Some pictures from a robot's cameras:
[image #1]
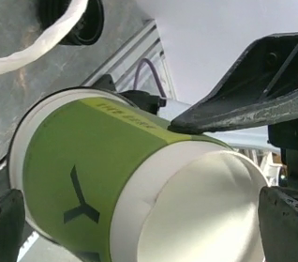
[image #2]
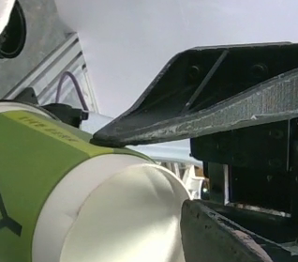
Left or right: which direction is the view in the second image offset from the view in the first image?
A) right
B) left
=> A
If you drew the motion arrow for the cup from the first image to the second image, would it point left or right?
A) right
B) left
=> B
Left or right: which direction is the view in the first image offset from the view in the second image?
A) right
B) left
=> B
